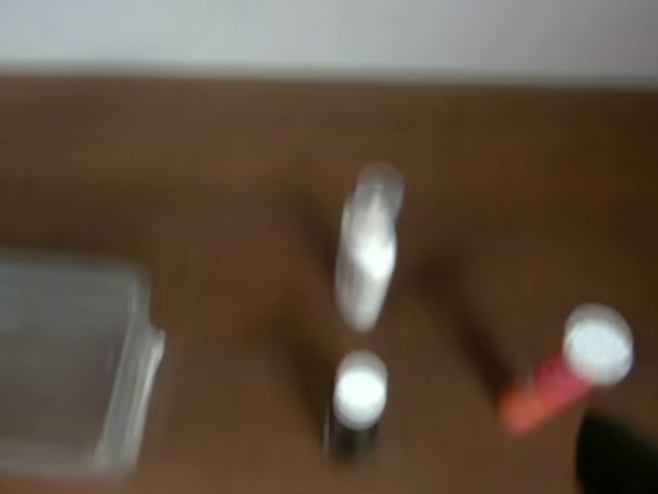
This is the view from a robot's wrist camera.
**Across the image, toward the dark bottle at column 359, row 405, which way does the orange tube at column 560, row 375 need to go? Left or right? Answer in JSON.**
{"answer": "left"}

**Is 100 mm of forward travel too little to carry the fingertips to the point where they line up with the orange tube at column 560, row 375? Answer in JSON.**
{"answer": true}

